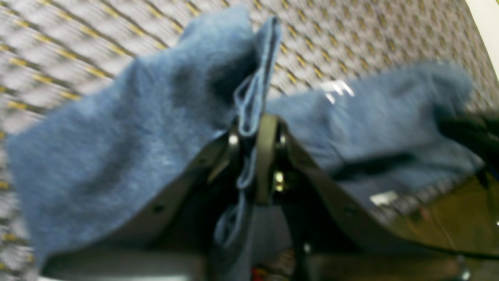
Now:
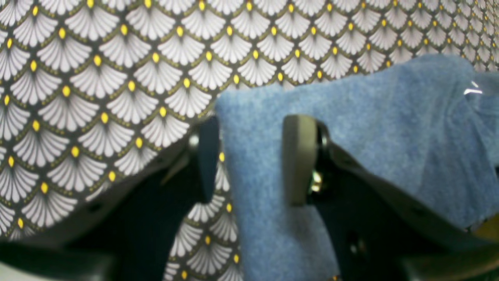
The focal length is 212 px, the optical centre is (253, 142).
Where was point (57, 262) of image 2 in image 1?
on the gripper
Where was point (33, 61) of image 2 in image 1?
out of view
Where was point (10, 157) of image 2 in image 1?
out of view
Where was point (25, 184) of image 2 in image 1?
out of view
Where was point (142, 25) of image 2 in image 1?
out of view
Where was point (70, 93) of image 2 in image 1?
out of view
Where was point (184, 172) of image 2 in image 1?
on the gripper
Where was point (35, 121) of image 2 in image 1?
out of view
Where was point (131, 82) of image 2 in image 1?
out of view
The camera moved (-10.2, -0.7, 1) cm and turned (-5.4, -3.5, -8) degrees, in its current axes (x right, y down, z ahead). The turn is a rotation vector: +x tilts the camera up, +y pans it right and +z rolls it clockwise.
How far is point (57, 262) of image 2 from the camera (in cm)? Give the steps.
Same point in image 1: it moves with the camera, so can't triangulate
Depth ≈ 4.0 cm
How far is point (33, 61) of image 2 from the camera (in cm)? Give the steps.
Same point in image 1: out of view, so can't triangulate
Depth ≈ 13.5 cm
